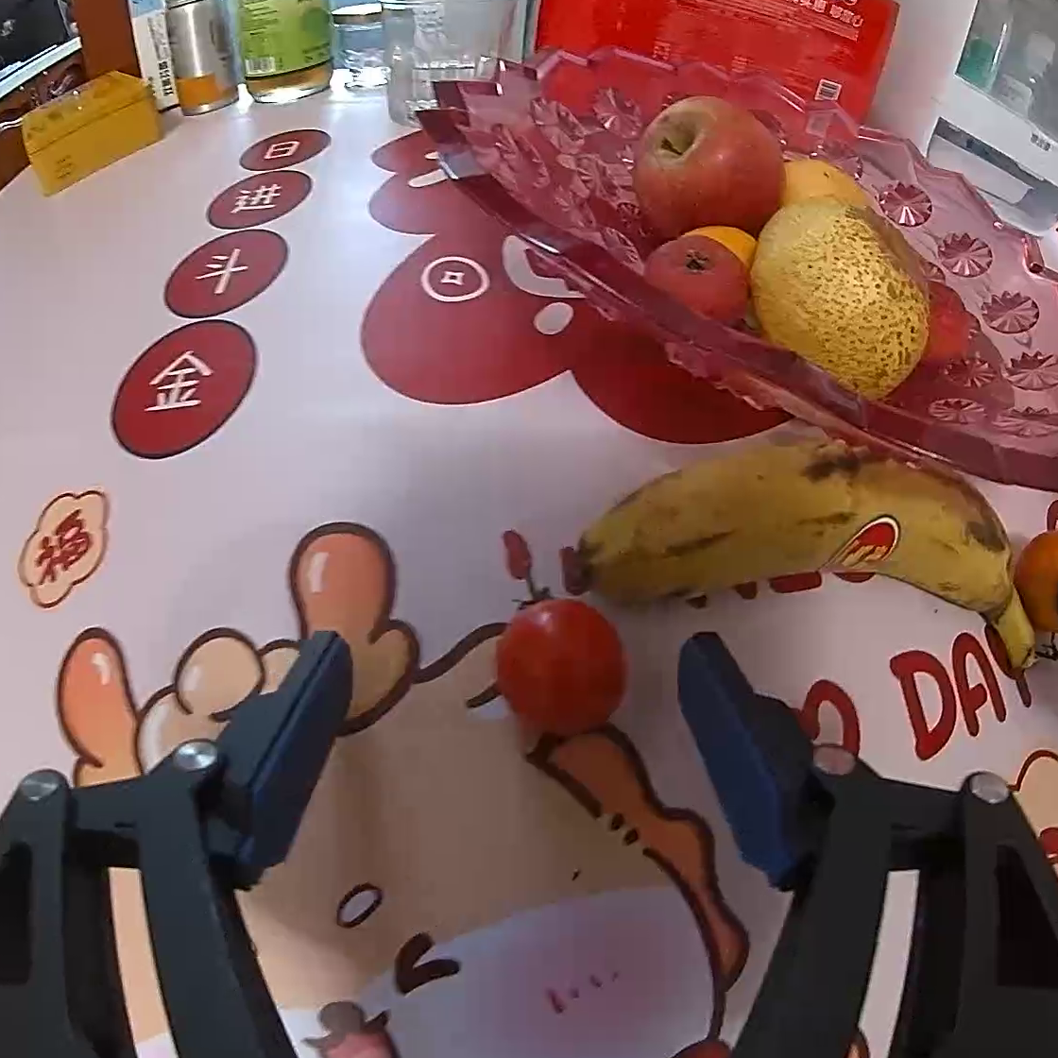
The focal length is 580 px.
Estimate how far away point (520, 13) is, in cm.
27.1
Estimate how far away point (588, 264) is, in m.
0.099
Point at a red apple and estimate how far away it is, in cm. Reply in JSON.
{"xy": [708, 162], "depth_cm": 17.7}
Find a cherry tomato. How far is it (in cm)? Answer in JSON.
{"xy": [560, 661], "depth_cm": 10.8}
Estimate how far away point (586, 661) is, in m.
0.109
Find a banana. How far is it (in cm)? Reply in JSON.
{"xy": [776, 507], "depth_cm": 12.2}
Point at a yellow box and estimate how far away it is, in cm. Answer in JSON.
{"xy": [88, 128], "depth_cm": 26.4}
